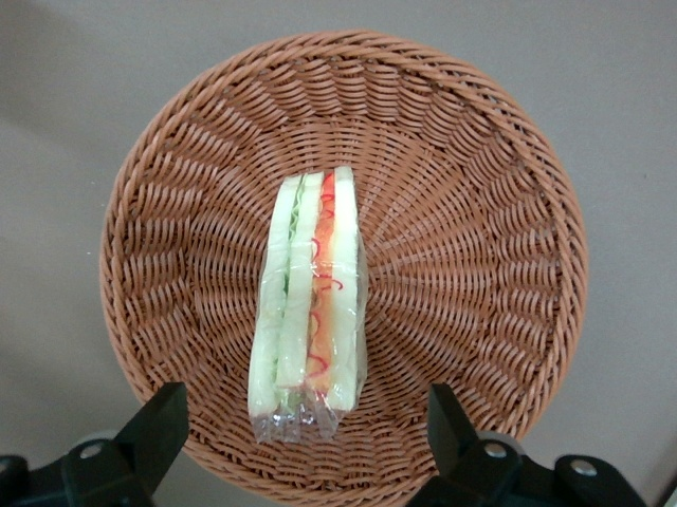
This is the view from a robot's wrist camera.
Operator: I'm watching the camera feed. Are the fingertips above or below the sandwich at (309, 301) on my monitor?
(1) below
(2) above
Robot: 1
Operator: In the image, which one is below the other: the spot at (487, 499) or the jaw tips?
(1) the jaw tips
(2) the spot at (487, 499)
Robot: 2
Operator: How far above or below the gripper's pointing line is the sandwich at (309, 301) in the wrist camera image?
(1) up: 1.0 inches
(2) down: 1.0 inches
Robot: 1
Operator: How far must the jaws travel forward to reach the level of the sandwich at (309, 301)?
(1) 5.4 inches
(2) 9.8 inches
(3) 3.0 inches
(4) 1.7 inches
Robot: 4
